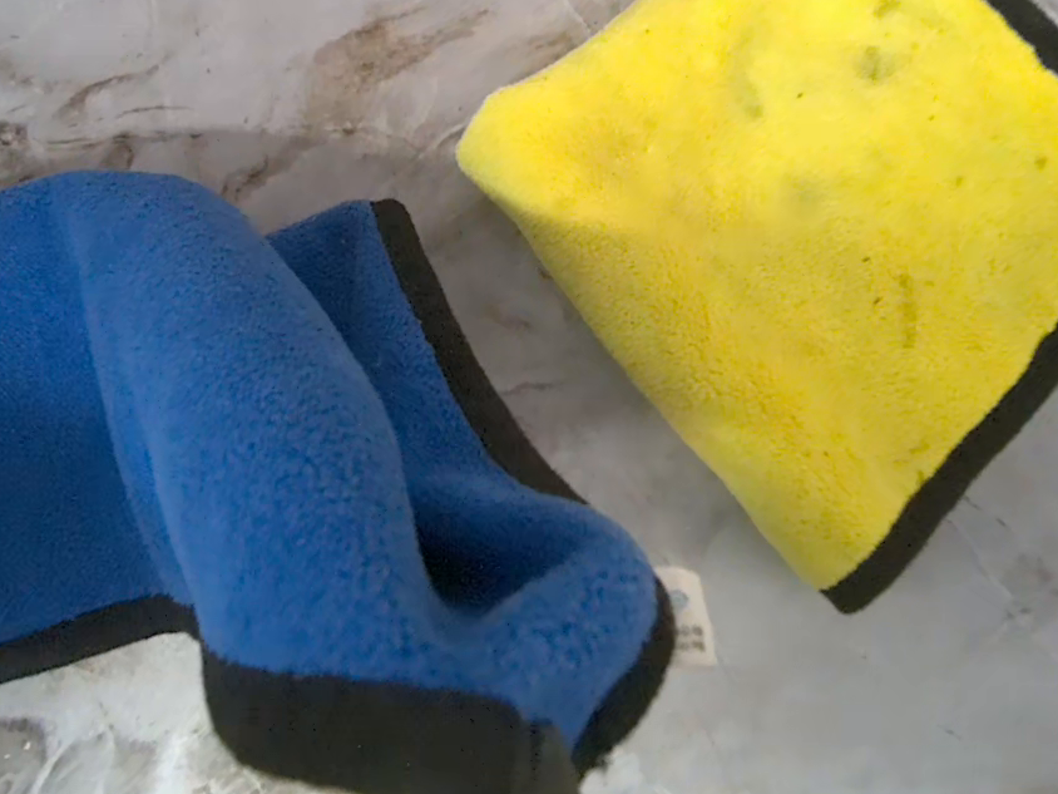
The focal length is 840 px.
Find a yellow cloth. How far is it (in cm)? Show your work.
Pixel: (816, 181)
Endpoints: (638, 383), (1057, 30)
Size in the image = sqrt((1057 - 638)**2 + (383 - 30)**2) = 548 px
Physical size ~ 14.5 cm
Distance from the camera = focal length * physical size / size in the image = 840 * 14.5 / 548 = 22.2 cm
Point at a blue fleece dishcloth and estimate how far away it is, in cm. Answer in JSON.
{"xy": [57, 321], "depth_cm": 19.0}
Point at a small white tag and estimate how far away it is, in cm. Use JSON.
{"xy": [700, 620], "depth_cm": 22.4}
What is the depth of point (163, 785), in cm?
21.5
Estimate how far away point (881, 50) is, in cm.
23.8
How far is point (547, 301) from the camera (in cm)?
24.7
